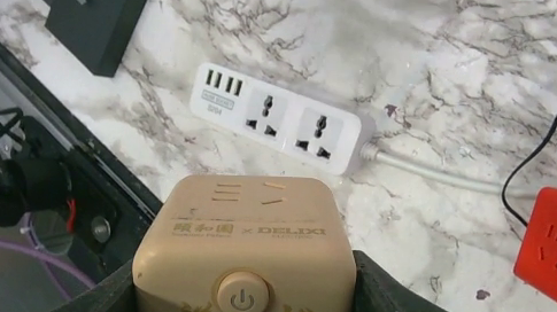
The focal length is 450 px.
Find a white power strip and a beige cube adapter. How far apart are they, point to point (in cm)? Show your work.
White power strip: pixel (323, 135), depth ~ 34.1 cm
Beige cube adapter: pixel (244, 264), depth ~ 10.6 cm
Difference across the image ~ 7.8 cm
Depth difference = 34.1 - 10.6 = 23.5 cm
Straight-line distance = sqrt(difference across the image**2 + depth difference**2) = sqrt(7.8**2 + 23.5**2) = 24.8 cm
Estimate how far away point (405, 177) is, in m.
0.345
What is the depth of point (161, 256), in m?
0.106
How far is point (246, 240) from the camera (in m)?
0.110
